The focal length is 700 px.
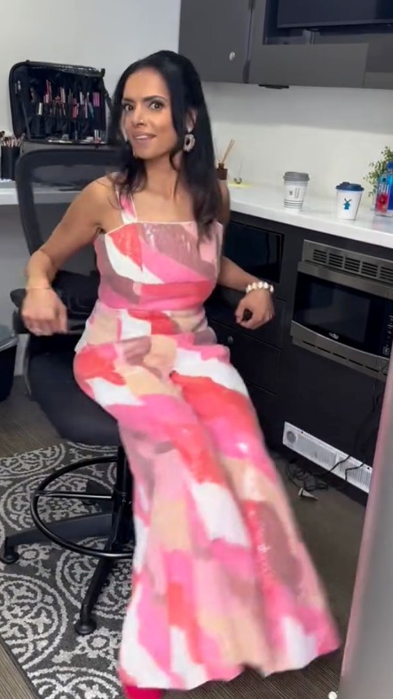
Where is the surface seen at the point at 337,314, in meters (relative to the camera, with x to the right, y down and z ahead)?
(0.40, -0.10, 1.99)

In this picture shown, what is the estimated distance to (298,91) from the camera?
2.47m

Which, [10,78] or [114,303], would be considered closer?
[114,303]

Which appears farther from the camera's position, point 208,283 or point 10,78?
point 10,78

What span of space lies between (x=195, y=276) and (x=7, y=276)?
1446mm

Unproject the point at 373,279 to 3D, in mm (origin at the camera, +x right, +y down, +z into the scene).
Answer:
(472, -186, 1844)

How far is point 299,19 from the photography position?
2.18m

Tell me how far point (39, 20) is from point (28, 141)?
1.62ft

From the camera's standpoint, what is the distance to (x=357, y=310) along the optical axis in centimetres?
193

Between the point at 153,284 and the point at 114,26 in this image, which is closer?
the point at 153,284

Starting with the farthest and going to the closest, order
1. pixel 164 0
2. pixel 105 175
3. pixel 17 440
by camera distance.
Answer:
pixel 164 0 > pixel 17 440 > pixel 105 175

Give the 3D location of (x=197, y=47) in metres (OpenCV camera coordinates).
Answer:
(0.00, -1.12, 2.57)

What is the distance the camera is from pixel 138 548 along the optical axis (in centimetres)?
128

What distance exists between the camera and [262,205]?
84.7 inches

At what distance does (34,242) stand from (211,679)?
0.98 meters

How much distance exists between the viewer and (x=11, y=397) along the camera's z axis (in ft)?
8.60

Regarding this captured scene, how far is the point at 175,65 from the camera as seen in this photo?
1.41 metres

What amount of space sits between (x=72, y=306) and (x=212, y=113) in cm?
152

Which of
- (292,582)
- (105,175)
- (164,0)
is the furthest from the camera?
(164,0)

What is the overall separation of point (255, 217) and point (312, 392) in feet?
1.88

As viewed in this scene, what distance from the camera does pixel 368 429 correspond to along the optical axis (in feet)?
6.42

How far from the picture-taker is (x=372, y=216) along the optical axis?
2066 millimetres

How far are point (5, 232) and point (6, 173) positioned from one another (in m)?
0.30
